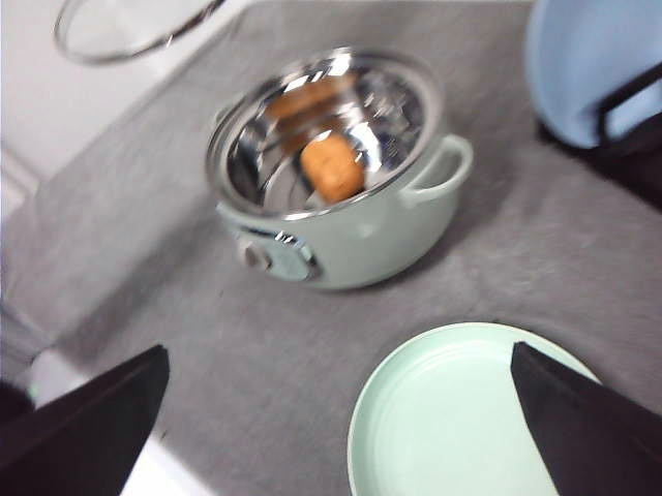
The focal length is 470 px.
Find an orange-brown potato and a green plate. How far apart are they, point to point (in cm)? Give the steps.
Orange-brown potato: pixel (329, 164), depth ~ 46.7 cm
Green plate: pixel (438, 428), depth ~ 37.4 cm
Offset across the image ~ 24.3 cm
Depth offset = 46.7 - 37.4 = 9.3 cm
Distance = sqrt(offset across the image**2 + depth offset**2) = sqrt(24.3**2 + 9.3**2) = 26.0 cm
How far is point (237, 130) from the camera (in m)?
0.495
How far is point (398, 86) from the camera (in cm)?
46.6
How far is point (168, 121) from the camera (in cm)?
80.4
